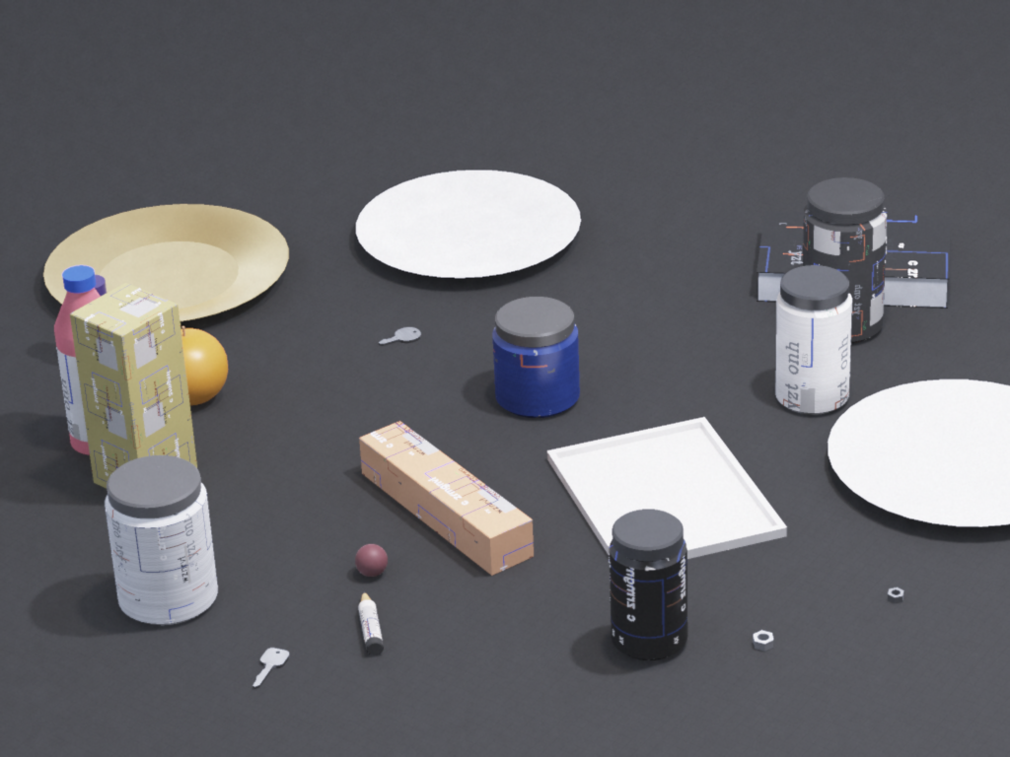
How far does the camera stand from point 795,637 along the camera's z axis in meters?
2.35

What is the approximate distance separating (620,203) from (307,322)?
1.342 ft

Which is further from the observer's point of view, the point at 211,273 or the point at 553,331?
the point at 211,273

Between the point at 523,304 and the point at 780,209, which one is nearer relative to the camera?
the point at 523,304

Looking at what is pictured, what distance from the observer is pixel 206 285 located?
9.532ft

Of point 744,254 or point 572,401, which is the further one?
point 744,254

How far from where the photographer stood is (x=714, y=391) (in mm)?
2691

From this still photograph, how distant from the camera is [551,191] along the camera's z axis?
3023 mm

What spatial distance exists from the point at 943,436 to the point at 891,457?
64mm

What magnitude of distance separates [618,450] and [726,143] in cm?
65.8

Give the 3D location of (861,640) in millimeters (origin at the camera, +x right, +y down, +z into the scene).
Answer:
(304, 224, 2342)

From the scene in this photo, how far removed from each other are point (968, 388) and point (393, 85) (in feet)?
3.14

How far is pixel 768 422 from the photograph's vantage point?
8.663 feet

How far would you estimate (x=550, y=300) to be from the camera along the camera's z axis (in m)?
2.67

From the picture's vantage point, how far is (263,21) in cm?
349.1

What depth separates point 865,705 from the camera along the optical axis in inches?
89.24

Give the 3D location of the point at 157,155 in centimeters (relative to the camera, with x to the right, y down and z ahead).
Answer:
(-40.3, -25.9, 318.0)
